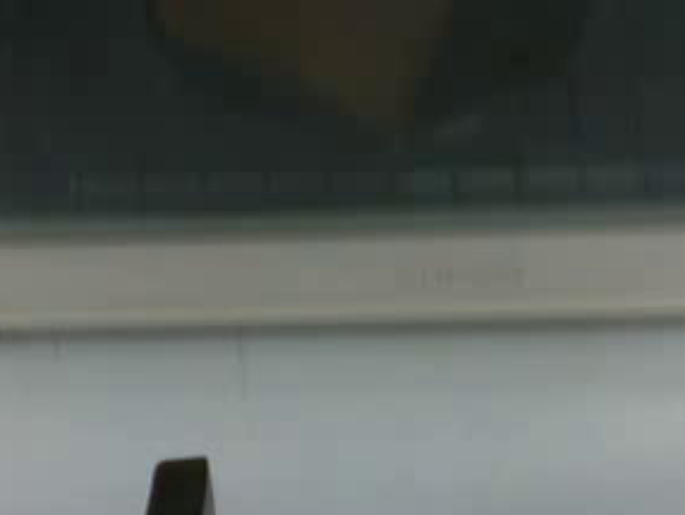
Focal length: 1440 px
| depth order point x=592, y=13 vs point x=329, y=379 - farther | point x=329, y=379 |
| depth order point x=166, y=307 vs point x=389, y=37 - farther | point x=166, y=307 |
| depth order point x=365, y=49 vs point x=417, y=382 - farther | point x=417, y=382 |
